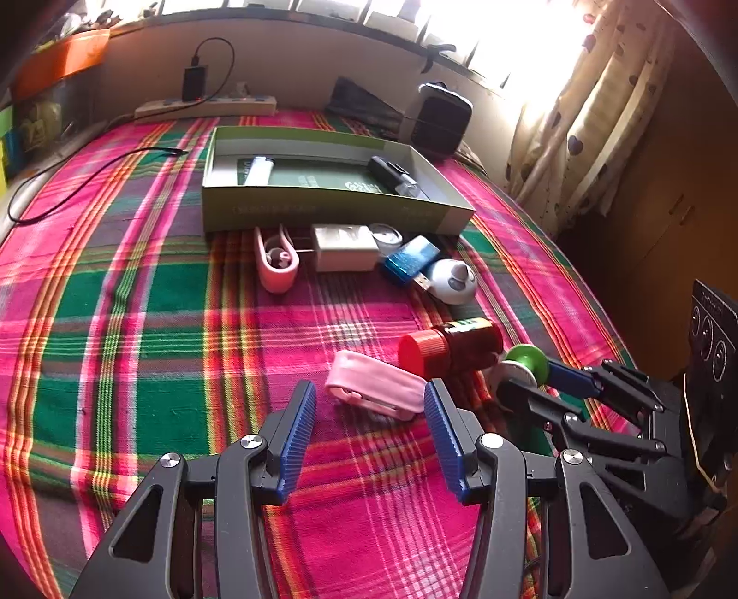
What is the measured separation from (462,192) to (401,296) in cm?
27.4

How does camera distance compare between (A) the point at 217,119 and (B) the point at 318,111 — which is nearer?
(A) the point at 217,119

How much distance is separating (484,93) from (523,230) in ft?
1.50

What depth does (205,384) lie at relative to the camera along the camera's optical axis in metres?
0.11

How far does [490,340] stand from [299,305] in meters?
0.11

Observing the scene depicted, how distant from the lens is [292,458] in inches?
3.04

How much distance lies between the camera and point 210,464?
6.7 centimetres

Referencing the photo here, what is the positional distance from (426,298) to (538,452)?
134mm

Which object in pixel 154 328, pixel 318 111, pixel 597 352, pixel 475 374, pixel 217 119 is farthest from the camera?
pixel 318 111

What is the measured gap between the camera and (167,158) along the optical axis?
21.6 cm

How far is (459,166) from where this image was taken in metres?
0.49

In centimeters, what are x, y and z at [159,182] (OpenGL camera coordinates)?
(-19.3, 12.1, -18.9)

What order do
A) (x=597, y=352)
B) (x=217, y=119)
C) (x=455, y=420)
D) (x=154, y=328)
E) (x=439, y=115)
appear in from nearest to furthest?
1. (x=455, y=420)
2. (x=154, y=328)
3. (x=597, y=352)
4. (x=217, y=119)
5. (x=439, y=115)

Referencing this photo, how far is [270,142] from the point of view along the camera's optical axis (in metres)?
0.25

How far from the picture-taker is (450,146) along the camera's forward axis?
43.1 cm

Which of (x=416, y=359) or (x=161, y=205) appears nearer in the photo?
(x=416, y=359)

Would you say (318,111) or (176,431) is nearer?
(176,431)

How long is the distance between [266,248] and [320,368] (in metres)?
0.08

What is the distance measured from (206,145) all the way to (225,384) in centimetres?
29.3

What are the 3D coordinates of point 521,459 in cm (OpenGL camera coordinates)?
(4.3, -4.1, -6.4)

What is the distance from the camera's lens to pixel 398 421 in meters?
0.13

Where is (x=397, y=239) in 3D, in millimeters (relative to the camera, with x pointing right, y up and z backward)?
(21, 53, -200)

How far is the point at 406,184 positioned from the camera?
268mm
